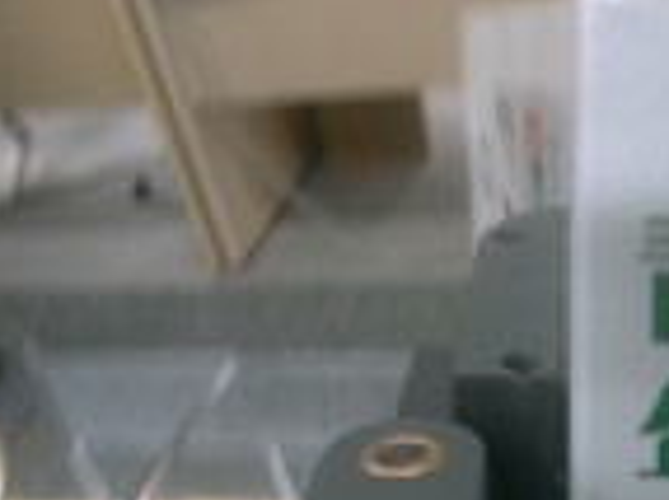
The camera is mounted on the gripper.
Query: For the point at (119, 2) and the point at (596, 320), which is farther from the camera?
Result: point at (119, 2)
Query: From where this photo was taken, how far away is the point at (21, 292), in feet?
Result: 6.6
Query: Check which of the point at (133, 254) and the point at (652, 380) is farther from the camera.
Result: point at (133, 254)
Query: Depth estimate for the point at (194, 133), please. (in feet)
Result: 5.8
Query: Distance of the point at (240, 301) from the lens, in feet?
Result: 5.9
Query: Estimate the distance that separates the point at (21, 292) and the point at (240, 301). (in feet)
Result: 1.5
